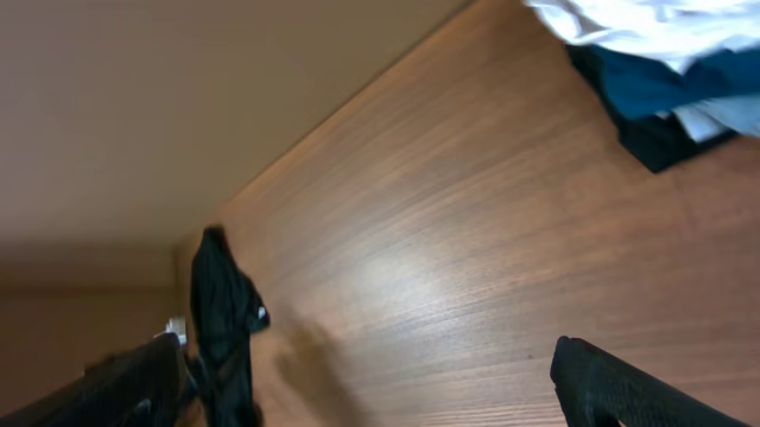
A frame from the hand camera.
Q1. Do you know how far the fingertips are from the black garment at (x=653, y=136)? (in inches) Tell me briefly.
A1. Straight-line range from the fingertips to the black garment at (x=653, y=136): 15.1 in.

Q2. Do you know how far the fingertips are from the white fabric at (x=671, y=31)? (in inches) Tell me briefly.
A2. Straight-line range from the fingertips to the white fabric at (x=671, y=31): 13.6 in.

